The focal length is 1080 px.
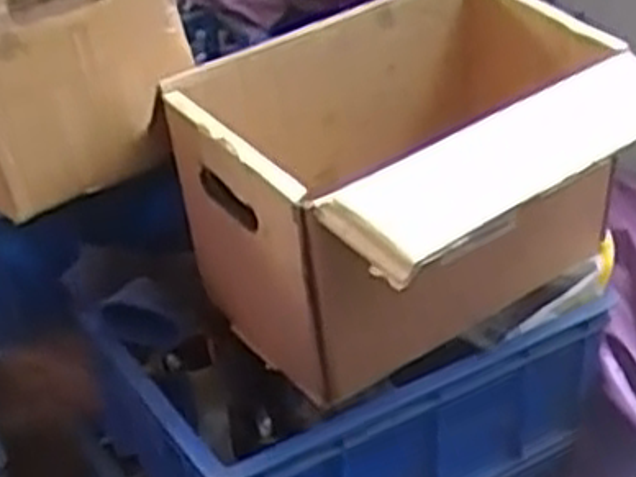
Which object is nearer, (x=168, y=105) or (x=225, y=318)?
(x=168, y=105)

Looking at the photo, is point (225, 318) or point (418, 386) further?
point (225, 318)

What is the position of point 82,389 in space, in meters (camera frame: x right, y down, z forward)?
(-0.228, 0.148, 1.069)

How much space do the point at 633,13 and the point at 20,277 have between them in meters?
0.785

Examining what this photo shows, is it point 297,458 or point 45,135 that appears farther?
point 45,135

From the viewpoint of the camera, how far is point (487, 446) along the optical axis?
0.889 metres

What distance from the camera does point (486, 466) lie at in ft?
2.955

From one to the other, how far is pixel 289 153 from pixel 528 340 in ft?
0.847

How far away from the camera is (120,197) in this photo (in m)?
0.910

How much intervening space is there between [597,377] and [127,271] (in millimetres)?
423

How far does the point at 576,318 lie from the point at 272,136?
29.8cm

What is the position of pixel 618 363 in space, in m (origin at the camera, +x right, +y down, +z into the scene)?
(0.280, 0.115, 0.978)

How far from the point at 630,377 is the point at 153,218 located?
45.5 centimetres

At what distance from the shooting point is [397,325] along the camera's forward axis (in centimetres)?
81.4

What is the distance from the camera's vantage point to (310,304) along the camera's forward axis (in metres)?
0.794

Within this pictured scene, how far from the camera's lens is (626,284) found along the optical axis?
3.296ft

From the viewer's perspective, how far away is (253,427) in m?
1.000

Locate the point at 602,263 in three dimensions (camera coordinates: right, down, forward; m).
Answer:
(0.248, 0.021, 0.923)

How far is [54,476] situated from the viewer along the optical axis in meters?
1.150

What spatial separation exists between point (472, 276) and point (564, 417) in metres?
0.180

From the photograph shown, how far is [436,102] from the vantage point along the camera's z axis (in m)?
0.953
